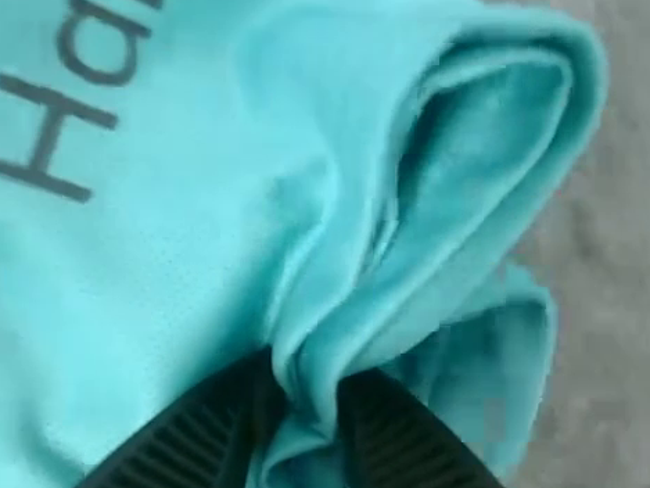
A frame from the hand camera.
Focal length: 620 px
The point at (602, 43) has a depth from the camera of 5.6 inches.
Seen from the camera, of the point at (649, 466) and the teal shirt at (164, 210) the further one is the point at (649, 466).
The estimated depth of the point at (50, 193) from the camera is 4.9 inches.
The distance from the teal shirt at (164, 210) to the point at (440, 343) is 2.5 inches.
